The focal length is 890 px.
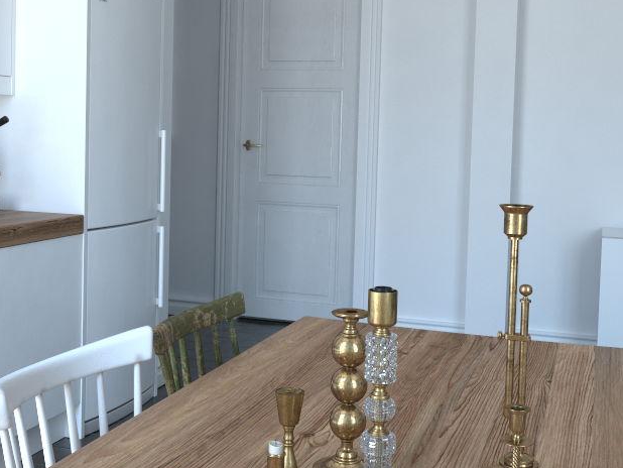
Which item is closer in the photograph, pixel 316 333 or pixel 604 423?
pixel 604 423

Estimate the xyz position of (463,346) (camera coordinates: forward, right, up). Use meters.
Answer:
(2.17, 0.37, -0.27)

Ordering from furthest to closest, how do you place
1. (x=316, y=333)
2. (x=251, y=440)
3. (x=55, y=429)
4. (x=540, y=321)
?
(x=540, y=321), (x=55, y=429), (x=316, y=333), (x=251, y=440)

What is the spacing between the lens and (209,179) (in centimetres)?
569

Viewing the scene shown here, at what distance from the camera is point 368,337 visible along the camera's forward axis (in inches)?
45.4

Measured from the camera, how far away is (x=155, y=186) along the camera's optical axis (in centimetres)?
393

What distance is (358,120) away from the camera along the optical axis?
5.32 m

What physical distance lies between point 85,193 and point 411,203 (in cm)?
240

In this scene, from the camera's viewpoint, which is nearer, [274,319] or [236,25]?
[236,25]

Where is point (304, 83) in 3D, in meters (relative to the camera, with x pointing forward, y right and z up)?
(5.48, -0.04, 0.94)

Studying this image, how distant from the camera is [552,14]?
16.2 feet

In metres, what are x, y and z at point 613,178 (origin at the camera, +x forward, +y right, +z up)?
(4.93, 1.68, 0.31)

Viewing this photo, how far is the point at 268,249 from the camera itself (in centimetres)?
567

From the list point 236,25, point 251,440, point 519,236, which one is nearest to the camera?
point 519,236

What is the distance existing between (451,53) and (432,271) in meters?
1.29

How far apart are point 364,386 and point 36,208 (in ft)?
8.12

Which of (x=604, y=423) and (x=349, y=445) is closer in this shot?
(x=349, y=445)

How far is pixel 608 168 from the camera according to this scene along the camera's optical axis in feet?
16.2

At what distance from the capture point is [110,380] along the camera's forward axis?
12.0ft

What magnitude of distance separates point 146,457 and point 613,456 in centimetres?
74

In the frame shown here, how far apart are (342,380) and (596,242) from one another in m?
4.02

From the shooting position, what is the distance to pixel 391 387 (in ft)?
5.90

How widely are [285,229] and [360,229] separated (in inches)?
20.3
